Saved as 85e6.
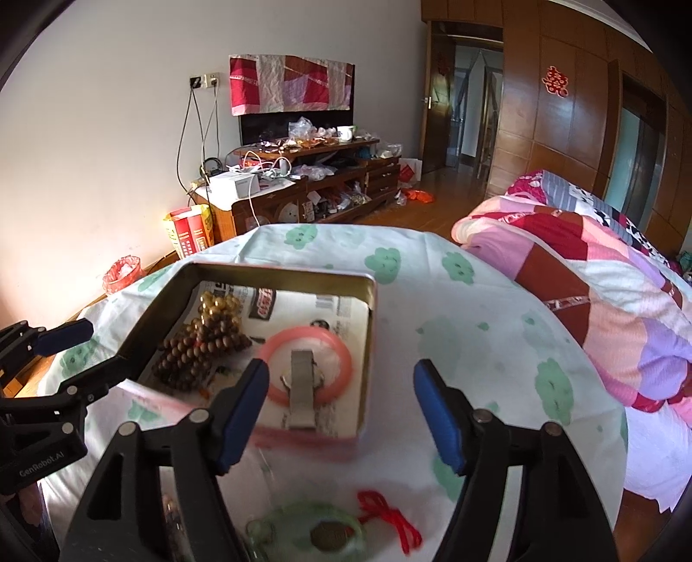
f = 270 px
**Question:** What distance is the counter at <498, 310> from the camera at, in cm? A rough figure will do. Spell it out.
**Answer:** twenty-five centimetres

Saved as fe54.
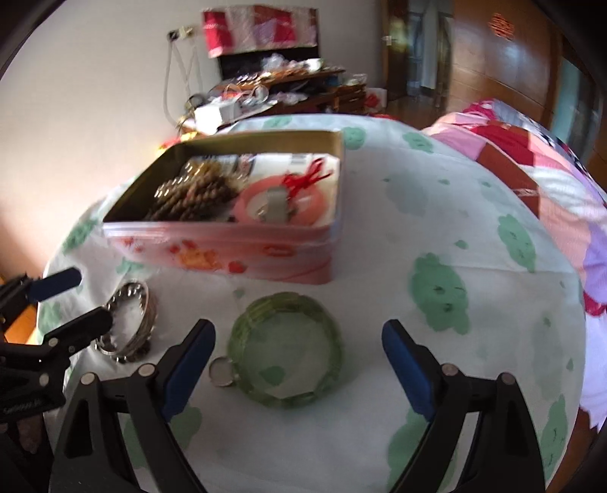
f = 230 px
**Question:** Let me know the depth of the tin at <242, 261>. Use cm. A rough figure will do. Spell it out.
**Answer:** fourteen centimetres

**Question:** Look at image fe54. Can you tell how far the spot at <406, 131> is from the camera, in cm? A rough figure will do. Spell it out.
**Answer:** twenty-eight centimetres

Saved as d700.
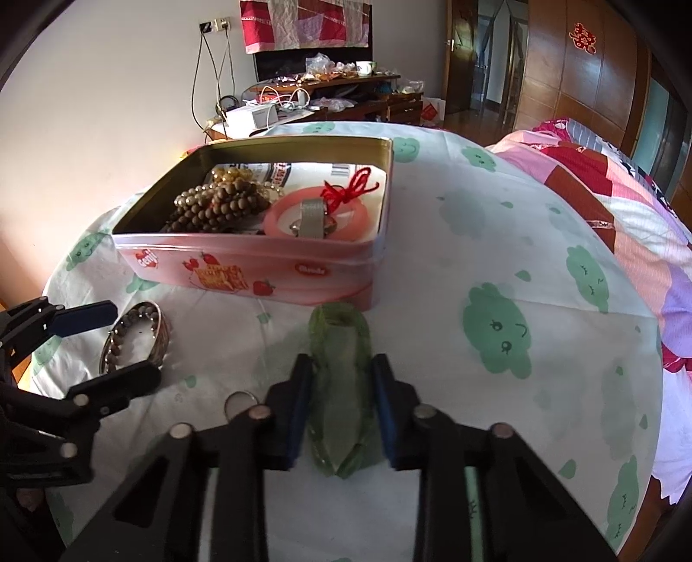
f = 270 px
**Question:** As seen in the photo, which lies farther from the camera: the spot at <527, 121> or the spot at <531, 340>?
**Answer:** the spot at <527, 121>

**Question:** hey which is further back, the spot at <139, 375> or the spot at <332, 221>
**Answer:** the spot at <332, 221>

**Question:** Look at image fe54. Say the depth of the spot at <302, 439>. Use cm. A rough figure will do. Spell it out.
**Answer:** nine centimetres

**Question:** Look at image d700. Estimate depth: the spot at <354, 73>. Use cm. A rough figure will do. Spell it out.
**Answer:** one hundred three centimetres

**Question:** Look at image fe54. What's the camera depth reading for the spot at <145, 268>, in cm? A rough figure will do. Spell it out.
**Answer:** seventeen centimetres

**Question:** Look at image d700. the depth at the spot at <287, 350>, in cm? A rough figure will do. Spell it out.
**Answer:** thirteen centimetres

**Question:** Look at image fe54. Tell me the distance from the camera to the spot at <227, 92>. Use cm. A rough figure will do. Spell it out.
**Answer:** one hundred twelve centimetres

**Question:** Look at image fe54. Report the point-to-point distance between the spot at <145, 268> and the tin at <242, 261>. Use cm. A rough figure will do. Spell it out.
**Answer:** ten centimetres

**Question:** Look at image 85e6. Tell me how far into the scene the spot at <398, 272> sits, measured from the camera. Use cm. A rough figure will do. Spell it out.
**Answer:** thirty centimetres

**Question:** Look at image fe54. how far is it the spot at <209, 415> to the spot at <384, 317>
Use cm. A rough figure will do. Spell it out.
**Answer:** twelve centimetres

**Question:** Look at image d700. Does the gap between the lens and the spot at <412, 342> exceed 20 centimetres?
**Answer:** no

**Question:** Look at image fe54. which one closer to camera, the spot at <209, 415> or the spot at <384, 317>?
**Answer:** the spot at <209, 415>

